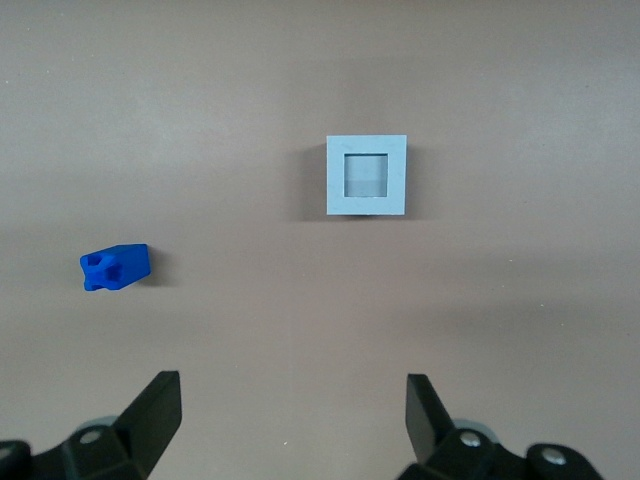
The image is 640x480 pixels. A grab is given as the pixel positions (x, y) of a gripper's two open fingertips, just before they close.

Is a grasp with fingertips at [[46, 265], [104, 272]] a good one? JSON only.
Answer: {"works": false, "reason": "finger_hits_object"}

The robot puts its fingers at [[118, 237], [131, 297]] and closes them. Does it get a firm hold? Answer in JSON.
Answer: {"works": true}

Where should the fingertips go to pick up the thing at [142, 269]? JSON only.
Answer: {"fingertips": [[101, 237], [113, 298]]}

